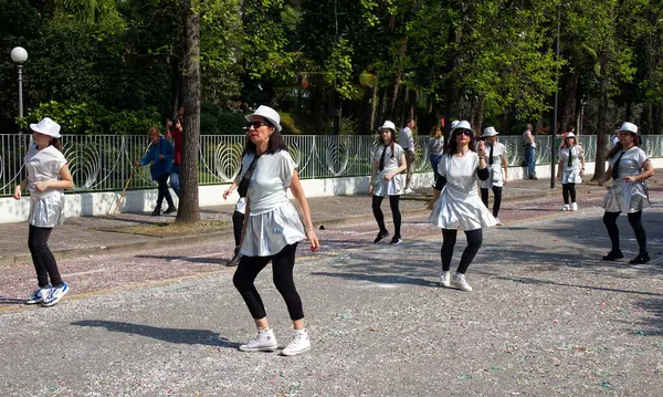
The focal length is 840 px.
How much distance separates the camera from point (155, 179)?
55.4ft

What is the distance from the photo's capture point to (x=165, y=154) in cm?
1672

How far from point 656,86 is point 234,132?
60.2 ft

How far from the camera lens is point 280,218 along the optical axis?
6152mm

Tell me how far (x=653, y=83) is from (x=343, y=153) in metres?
18.5

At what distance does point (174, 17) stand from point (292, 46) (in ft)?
32.8

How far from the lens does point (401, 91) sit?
127 feet

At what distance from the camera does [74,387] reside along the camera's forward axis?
5367 millimetres

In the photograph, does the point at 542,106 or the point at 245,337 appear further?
the point at 542,106

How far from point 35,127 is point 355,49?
1864cm

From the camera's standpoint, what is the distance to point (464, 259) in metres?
8.87

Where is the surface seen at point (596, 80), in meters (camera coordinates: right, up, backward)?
(12.76, 5.70, -40.62)

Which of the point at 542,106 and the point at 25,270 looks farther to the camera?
the point at 542,106

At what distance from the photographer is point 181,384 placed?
5.46 m

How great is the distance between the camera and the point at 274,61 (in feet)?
58.0

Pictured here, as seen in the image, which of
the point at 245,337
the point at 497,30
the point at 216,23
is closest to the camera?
the point at 245,337

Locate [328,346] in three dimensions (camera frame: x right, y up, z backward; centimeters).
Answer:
(-2, -113, -645)

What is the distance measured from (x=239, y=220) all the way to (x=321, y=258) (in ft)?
4.45

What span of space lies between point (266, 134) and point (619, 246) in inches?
283

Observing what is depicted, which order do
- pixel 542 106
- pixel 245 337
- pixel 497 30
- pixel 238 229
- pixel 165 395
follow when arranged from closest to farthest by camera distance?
1. pixel 165 395
2. pixel 245 337
3. pixel 238 229
4. pixel 497 30
5. pixel 542 106

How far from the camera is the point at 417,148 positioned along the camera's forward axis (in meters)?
26.1

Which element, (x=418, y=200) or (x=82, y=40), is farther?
(x=82, y=40)

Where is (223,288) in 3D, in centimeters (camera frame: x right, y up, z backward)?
(-114, -94, -888)
